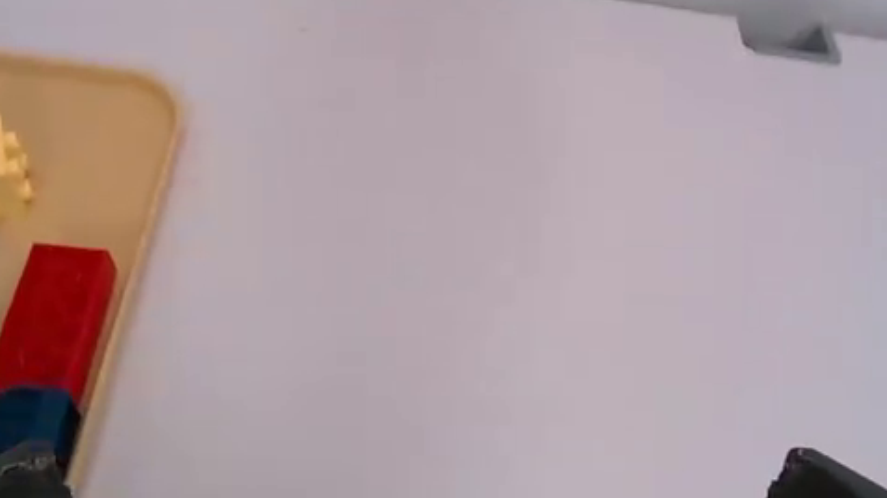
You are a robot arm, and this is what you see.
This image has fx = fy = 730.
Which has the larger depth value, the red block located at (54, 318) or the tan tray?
Looking at the red block located at (54, 318) and the tan tray, the one further back is the tan tray.
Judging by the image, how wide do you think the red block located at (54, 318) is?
Measured across, the red block located at (54, 318) comes to 3.5 cm.
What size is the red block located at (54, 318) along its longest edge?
The longest visible dimension of the red block located at (54, 318) is 5.9 cm.
